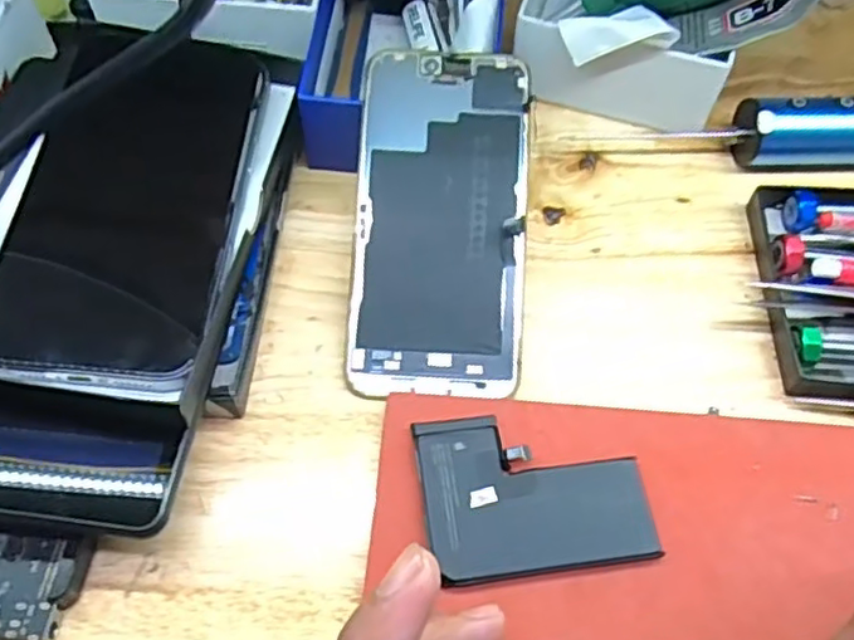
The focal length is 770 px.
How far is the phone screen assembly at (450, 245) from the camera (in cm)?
30.6
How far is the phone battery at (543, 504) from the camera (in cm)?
26.7
